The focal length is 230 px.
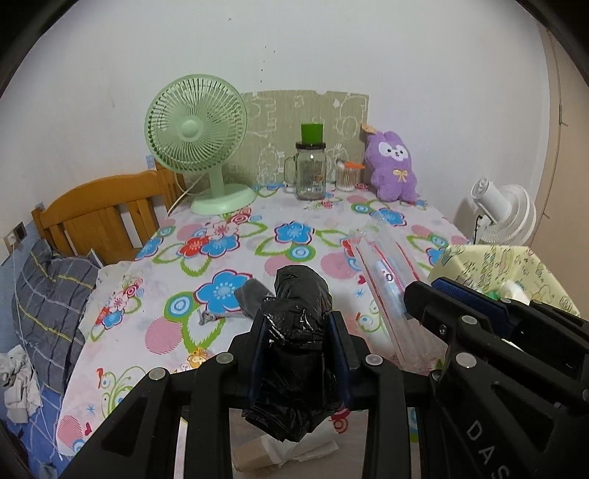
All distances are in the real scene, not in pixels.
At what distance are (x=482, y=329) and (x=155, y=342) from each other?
306 millimetres

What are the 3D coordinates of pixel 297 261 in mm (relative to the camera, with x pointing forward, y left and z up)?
(353, -1, -5)

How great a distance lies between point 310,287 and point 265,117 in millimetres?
583

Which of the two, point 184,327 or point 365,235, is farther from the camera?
point 184,327

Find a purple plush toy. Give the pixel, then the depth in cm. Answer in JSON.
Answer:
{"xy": [392, 166], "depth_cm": 51.7}

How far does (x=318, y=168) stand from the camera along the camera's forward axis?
497 mm

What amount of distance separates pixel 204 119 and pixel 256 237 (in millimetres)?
249

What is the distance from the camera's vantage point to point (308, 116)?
541mm

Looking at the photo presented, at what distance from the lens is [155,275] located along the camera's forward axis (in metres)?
0.329

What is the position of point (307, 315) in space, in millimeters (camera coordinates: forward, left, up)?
(106, -5, -27)

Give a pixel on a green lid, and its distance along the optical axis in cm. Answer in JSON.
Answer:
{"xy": [311, 134], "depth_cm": 45.9}

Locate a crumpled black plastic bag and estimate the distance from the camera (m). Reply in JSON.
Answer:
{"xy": [300, 295], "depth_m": 0.119}

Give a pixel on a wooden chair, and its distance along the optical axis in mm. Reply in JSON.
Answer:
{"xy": [103, 217], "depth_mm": 605}

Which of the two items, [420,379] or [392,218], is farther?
[392,218]

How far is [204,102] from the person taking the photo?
0.318m

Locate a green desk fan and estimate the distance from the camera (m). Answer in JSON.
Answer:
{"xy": [199, 144], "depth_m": 0.365}

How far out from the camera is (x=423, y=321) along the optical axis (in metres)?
0.093

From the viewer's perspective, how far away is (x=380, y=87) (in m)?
0.486

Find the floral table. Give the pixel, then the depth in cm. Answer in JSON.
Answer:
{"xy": [221, 236], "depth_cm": 41.9}

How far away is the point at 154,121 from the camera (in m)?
0.321

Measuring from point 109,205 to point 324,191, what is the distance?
2.405 feet

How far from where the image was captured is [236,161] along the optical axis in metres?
0.604
